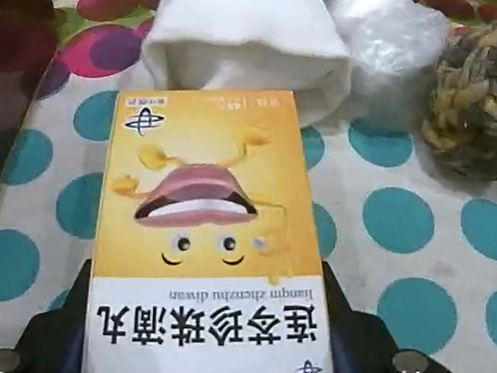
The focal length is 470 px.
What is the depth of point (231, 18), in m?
0.13
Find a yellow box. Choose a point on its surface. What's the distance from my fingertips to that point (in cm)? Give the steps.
Where the fingertips would meet: at (204, 267), depth ~ 13.1 cm
Yellow box: at (206, 309), depth ~ 9.3 cm
Ahead = object depth - fingertip depth = 9.3 - 13.1 = -3.8 cm
Right of the fingertips ~ 0.0 cm
Down from the fingertips ~ -0.1 cm
Distance = sqrt(ahead**2 + right**2 + down**2) = sqrt((-3.8)**2 + 0.0**2 + (-0.1)**2) = 3.8 cm
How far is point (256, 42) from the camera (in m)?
0.13
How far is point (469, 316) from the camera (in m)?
0.12
